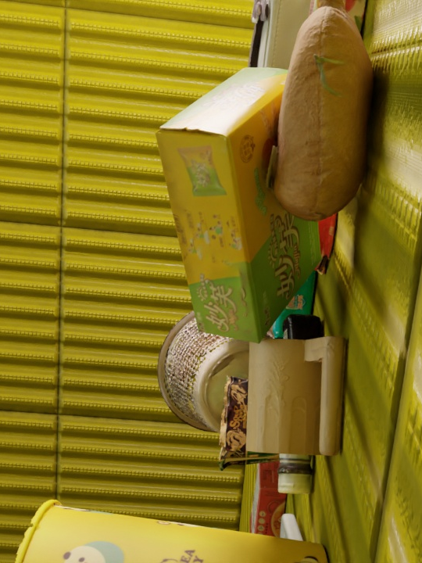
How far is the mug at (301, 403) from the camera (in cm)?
66.8
